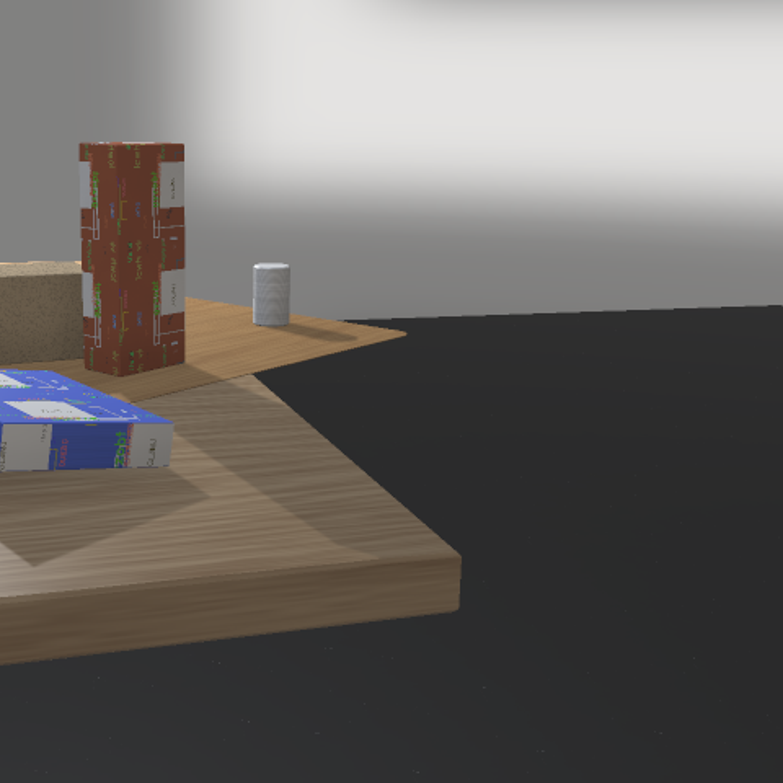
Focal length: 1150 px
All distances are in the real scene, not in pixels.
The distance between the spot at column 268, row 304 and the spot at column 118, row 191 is 10.1 in.
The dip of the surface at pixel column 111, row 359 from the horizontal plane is 90 deg.
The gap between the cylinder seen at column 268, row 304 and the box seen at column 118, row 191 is 6.3 in.
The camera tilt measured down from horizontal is 14 deg.
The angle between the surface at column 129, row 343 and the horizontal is 90 deg.
